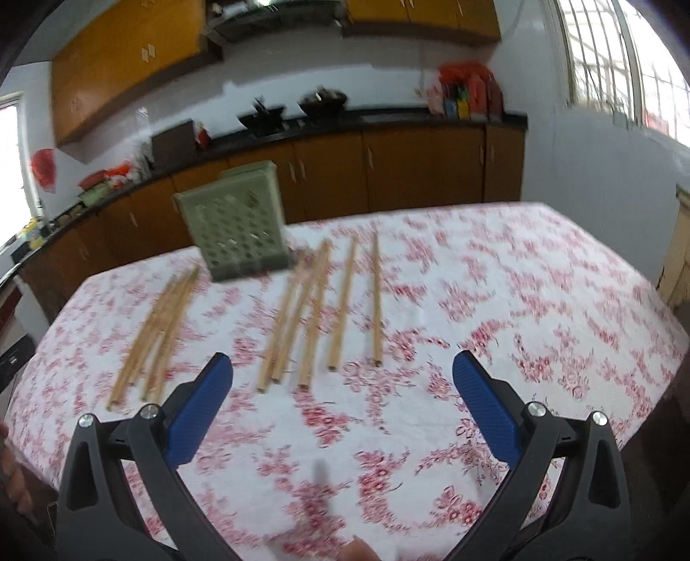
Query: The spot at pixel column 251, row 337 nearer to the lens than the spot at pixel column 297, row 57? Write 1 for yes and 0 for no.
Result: 1
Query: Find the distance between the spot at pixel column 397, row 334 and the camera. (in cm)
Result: ~25.1 centimetres
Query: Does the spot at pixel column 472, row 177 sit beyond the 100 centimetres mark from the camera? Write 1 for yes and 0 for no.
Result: 1
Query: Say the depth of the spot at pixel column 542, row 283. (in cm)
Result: ~28.0 centimetres
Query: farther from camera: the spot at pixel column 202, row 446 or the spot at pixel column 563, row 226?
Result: The spot at pixel column 563, row 226
